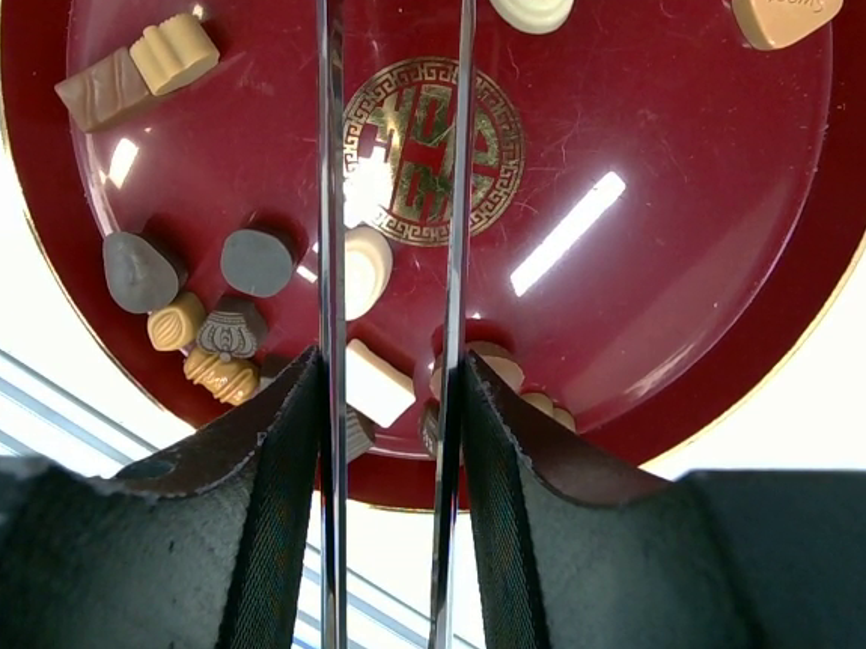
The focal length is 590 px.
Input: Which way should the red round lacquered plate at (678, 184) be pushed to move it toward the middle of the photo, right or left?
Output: left
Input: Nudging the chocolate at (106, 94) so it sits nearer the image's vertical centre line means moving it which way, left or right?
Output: right
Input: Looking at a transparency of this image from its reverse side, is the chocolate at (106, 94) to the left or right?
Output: right
